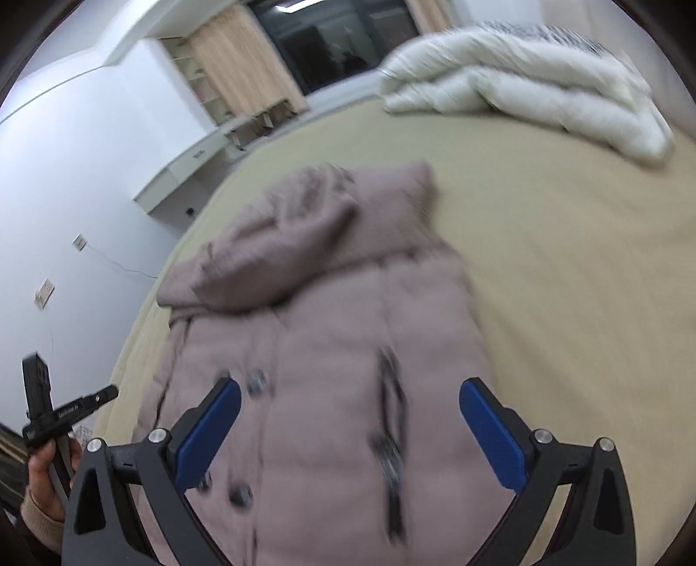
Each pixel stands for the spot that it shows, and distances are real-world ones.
From pixel 563,218, how far is pixel 484,311?
Answer: 18.6 cm
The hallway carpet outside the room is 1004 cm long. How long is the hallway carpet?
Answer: 1004 cm
What's the distance from my viewpoint to the white desk at 187,174?
Answer: 148.3 cm
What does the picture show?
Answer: A pinkish padded coat lies on a bed with a beige sheet, with a white bundle of bedding near the far end and gripper jaws with blue pads in the foreground.
Between pixel 224,94 and the white desk at 187,174, what's the distance?
Answer: 133.6 cm
Which one is less deep in the scene, pixel 457,269 or pixel 224,94?
Answer: pixel 457,269
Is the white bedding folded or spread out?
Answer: The white bedding is folded up.
